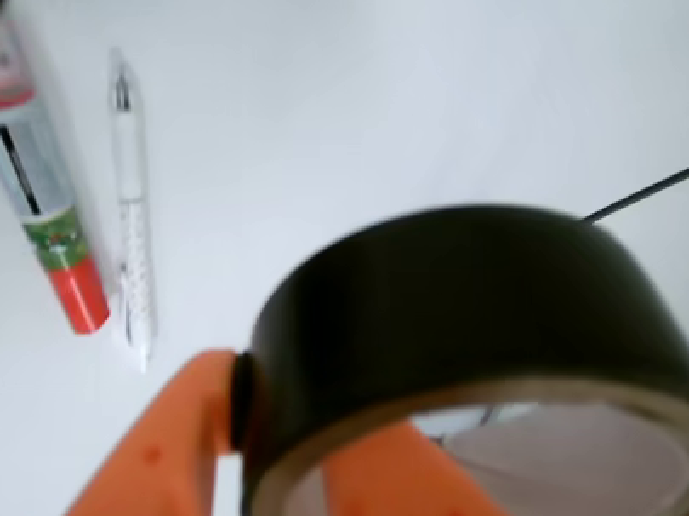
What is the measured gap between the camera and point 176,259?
0.282 m

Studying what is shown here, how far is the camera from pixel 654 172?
1.776ft

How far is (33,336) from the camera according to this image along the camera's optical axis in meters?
0.242

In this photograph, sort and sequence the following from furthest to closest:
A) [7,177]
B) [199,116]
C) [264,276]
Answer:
1. [264,276]
2. [199,116]
3. [7,177]

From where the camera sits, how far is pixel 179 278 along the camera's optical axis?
0.287 m

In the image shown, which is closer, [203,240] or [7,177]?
[7,177]

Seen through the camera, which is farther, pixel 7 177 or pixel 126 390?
pixel 126 390

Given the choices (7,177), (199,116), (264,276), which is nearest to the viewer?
(7,177)

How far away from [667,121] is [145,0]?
1.443ft

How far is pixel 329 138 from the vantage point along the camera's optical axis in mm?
331

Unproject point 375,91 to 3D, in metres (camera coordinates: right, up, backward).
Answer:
(0.019, 0.101, -0.347)

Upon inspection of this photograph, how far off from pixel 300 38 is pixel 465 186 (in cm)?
21.3

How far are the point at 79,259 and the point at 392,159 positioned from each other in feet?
0.711

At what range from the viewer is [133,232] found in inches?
10.07

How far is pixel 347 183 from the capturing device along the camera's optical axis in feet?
1.169

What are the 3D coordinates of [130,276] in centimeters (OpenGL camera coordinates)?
(-9.9, -0.9, -26.3)

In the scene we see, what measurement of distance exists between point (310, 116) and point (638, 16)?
0.283 metres

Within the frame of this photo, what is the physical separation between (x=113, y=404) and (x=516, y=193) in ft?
1.254

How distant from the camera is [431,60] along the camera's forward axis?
0.376 metres

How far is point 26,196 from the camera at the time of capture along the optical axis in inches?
8.08

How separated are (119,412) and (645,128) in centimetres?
46.9

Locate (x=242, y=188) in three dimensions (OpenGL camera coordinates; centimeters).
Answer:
(-5.3, 3.6, -29.7)
